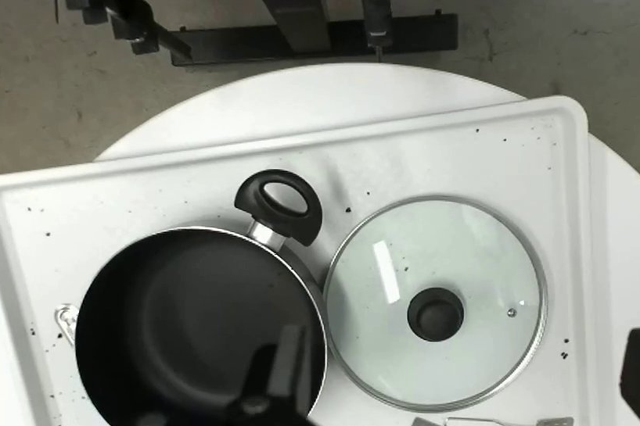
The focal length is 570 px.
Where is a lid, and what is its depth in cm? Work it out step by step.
Position in the image: (433, 286)
Edges: (435, 198), (435, 410)
Size in pixels = 410 - 198 = 212 px
Physical size ≈ 24.3 cm
Depth = focal length × physical size / size in pixels = 570 × 24.3 / 212 = 65.3 cm
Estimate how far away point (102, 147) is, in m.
1.360
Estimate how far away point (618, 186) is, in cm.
59.6
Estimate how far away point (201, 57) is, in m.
1.218
